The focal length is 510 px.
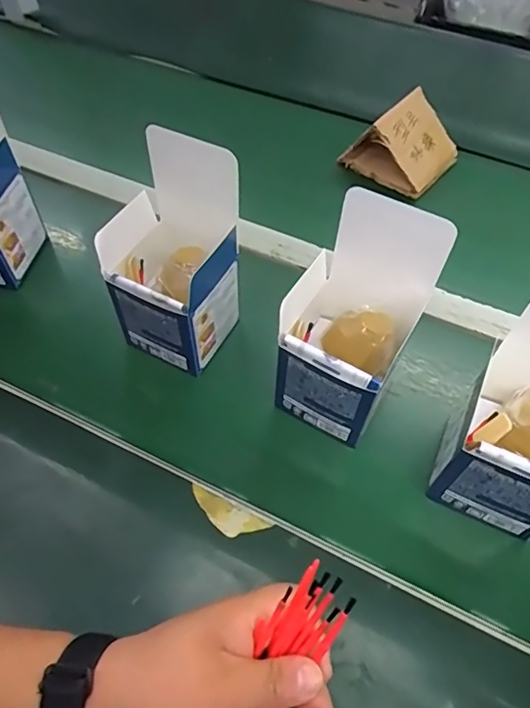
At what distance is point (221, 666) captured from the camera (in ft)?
0.890

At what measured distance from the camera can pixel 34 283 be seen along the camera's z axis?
1.775 feet

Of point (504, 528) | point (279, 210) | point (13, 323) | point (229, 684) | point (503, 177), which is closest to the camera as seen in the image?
point (229, 684)

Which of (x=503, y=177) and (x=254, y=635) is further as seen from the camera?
(x=503, y=177)

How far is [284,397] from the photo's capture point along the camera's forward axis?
433mm

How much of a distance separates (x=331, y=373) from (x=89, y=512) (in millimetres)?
224

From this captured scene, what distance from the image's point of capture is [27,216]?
0.516m

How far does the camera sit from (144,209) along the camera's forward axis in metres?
0.430

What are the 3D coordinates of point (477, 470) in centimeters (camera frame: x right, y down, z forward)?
(14.5, 8.0, 34.7)

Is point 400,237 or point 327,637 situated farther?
point 400,237

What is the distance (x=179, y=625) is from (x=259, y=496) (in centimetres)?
17.7

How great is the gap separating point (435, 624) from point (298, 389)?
19.3 cm

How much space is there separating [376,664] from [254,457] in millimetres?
191

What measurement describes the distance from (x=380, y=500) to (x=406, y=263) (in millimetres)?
207

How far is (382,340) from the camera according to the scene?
387 millimetres

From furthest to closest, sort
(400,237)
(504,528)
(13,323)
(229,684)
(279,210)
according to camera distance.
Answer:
(279,210) → (13,323) → (504,528) → (400,237) → (229,684)

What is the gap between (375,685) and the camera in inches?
13.18

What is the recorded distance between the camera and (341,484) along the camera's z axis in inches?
17.74

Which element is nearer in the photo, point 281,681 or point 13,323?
point 281,681

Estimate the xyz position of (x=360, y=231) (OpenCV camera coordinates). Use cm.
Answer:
(6.9, -8.8, 36.8)

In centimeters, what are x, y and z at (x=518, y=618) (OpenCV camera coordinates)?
(19.8, 20.7, 39.8)

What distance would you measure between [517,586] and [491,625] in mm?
64

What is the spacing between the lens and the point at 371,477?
44.5 centimetres
